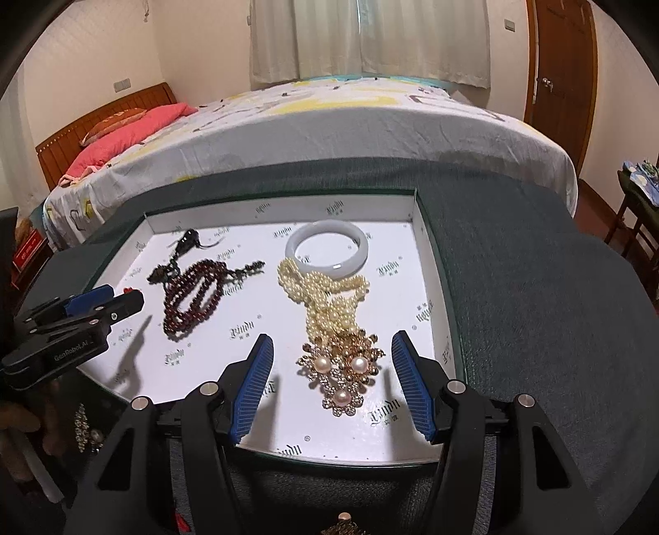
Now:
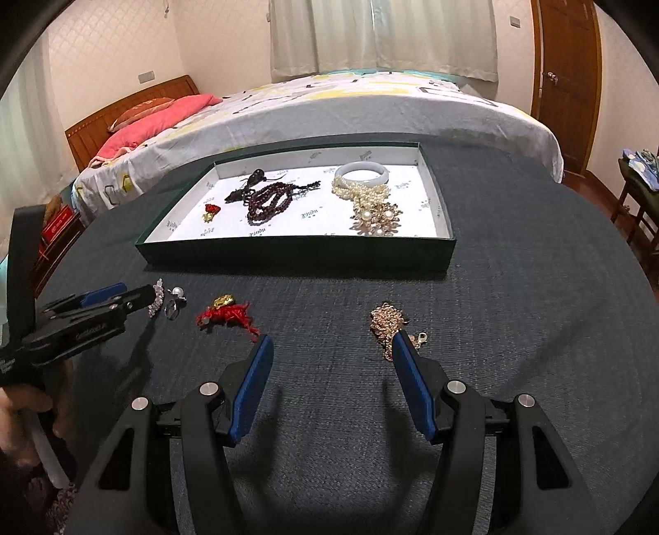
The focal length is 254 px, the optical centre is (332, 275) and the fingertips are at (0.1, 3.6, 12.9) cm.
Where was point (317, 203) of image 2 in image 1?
[256, 305]
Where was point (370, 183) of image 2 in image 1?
[338, 271]
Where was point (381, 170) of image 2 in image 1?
[356, 235]
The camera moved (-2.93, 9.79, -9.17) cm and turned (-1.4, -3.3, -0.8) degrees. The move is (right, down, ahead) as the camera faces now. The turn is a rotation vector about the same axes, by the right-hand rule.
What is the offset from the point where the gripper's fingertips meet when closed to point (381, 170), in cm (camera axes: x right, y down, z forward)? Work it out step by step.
In image 1: (356, 235)
Lens distortion: too large to triangulate
Depth: about 30.2 cm
Right of the camera: about 6.3 cm
Down from the camera: about -13.6 cm
From the fingertips = (right, down, depth) - fingertips = (6.3, -13.6, 30.2) - (0.1, 3.6, 12.9) = (6.2, -17.2, 17.3) cm
Between the fingers? no
